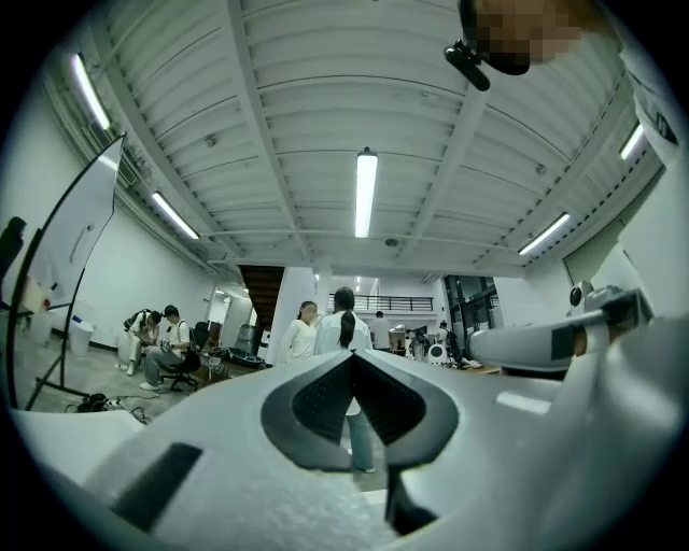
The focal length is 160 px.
Taking depth into account, what's the distance between pixel (350, 132) and pixel (478, 173), in feet?
5.0 ft
Is pixel (419, 251) further back in the scene than pixel (230, 161)? (yes/no)
Yes
Pixel (328, 322) from pixel (272, 296), distance, in feet?
11.4 ft
How much distance separates the camera from pixel (350, 132), in feet?
4.2 ft
Distance of pixel (419, 251) relative to pixel (230, 161), in feet?
11.0 ft
For this photo, is pixel (478, 173) or pixel (272, 296) closer to the camera?
Pixel (478, 173)
Camera-to-pixel (374, 207) range, in feet?
7.0 ft
How far away from the viewer does pixel (328, 322) sit, in feet?
3.9 ft
